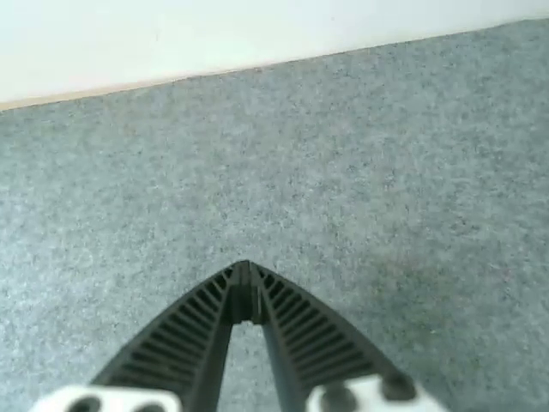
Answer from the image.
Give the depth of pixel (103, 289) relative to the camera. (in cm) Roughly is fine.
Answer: 35 centimetres
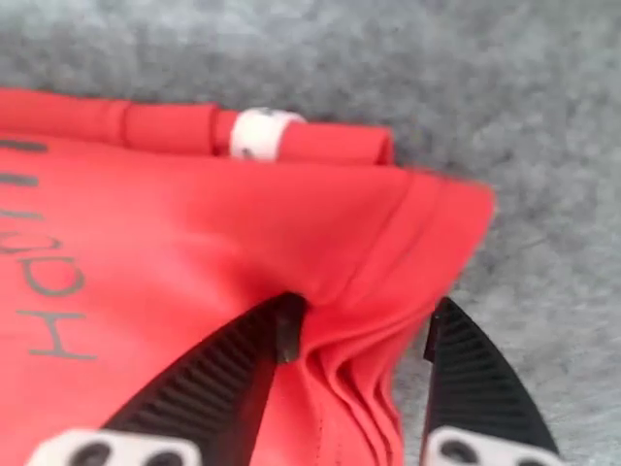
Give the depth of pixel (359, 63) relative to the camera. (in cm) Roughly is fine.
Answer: 8 centimetres
